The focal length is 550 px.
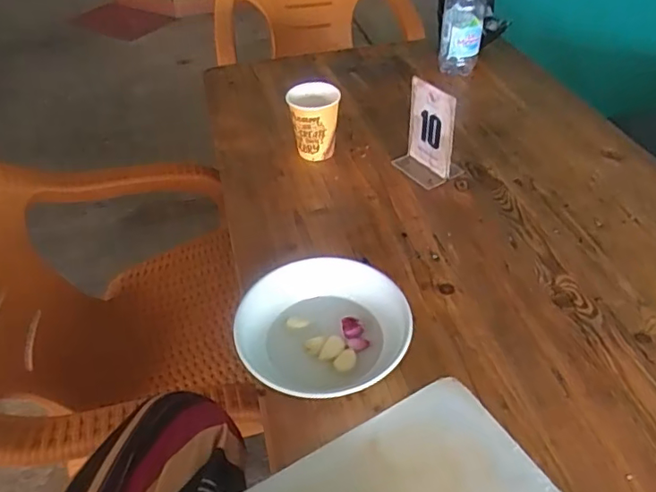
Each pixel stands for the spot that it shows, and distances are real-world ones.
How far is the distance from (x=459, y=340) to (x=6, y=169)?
2.718 feet

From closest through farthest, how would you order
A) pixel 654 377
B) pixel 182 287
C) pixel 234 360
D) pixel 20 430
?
pixel 654 377, pixel 20 430, pixel 234 360, pixel 182 287

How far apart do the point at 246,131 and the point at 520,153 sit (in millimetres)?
411

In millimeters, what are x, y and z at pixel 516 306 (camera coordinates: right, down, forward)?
(197, 63, 578)

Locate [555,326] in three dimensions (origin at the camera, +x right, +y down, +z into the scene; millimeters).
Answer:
(227, 80, 554)

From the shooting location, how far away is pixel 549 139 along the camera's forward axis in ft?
2.605

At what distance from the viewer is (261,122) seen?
864 millimetres

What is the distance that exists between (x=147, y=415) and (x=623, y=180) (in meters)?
0.632

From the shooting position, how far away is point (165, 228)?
5.772ft

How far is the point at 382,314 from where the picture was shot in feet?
1.749

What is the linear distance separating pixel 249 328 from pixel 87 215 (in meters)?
1.447

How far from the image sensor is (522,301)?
0.582 m

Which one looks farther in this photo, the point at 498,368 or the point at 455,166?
the point at 455,166

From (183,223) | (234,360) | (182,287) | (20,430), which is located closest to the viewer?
(20,430)

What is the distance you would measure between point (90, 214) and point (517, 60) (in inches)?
54.25

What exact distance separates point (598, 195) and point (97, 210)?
1537 millimetres

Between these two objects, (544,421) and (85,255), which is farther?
(85,255)

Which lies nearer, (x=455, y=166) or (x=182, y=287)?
(x=455, y=166)

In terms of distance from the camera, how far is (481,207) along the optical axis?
70.1cm

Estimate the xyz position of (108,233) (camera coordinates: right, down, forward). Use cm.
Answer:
(-70.7, -3.9, 177.5)

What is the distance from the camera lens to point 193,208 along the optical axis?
175.2 centimetres

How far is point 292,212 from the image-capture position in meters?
0.713

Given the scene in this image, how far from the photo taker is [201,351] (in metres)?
0.984
